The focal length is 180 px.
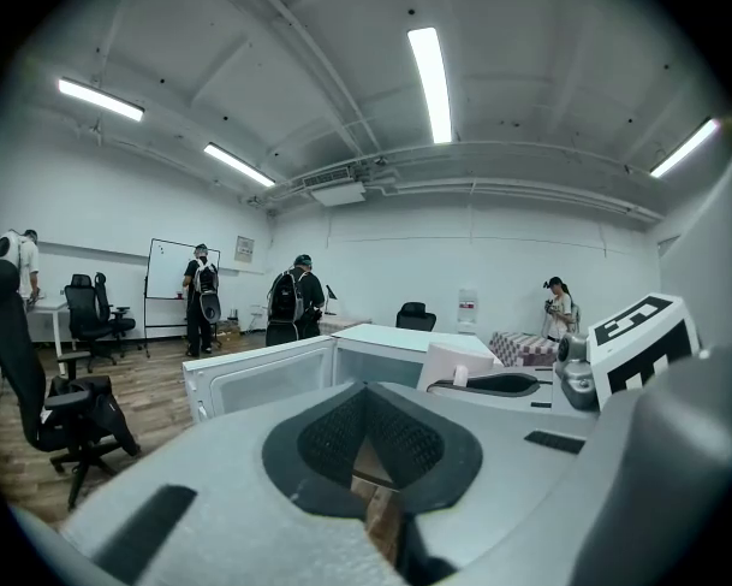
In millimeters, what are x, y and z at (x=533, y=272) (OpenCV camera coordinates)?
(2480, -307, 2139)

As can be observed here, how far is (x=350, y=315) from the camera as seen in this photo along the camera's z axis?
3.247 metres

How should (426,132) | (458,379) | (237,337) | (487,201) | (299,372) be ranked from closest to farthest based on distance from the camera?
(458,379), (299,372), (426,132), (487,201), (237,337)

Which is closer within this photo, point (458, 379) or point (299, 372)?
point (458, 379)

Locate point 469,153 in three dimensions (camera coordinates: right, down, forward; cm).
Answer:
(152.3, -205.6, 207.9)

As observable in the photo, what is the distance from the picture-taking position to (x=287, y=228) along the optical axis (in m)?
4.032

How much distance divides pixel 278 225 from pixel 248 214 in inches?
31.37

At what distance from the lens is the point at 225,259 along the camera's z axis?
319.1 cm

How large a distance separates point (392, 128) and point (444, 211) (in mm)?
1503

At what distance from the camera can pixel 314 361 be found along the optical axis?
0.443 m

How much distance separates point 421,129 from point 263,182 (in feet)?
8.210

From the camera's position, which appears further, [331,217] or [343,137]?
[331,217]

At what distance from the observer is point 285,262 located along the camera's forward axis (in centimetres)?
396.0

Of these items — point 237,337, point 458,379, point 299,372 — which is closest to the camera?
point 458,379

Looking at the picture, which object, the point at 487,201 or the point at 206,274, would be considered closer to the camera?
the point at 206,274

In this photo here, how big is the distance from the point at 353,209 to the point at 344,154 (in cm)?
104.6

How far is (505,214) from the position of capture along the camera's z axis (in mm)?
2333

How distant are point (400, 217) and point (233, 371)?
3228 mm

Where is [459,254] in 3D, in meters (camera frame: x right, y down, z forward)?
(1.448, -0.596, 2.602)

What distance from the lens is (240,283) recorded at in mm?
3559

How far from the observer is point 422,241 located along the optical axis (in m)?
2.843

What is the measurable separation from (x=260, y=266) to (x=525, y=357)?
499.7 centimetres

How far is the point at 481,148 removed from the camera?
1958mm
